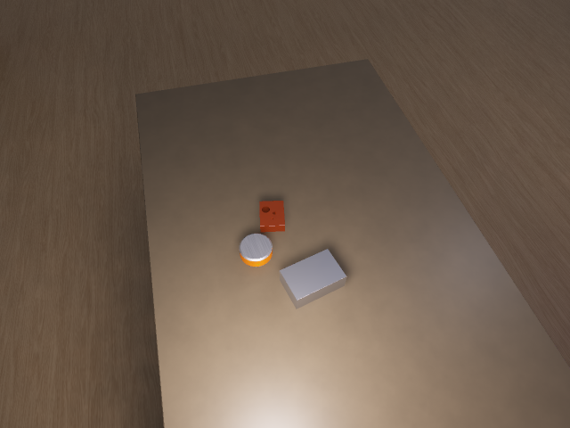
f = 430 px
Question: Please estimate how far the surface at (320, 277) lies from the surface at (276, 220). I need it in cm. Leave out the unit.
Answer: 21

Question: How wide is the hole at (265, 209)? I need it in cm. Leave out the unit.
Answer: 2

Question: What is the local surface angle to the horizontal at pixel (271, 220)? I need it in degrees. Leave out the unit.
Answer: 1

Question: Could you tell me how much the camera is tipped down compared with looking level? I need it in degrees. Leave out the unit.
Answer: 53

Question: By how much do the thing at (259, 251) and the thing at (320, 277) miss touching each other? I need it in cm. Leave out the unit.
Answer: 6

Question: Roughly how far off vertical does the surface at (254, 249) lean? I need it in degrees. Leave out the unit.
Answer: 90

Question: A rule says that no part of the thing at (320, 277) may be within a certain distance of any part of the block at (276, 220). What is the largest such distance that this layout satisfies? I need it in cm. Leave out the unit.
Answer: 13

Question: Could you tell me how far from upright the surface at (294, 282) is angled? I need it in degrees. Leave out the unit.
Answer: 90

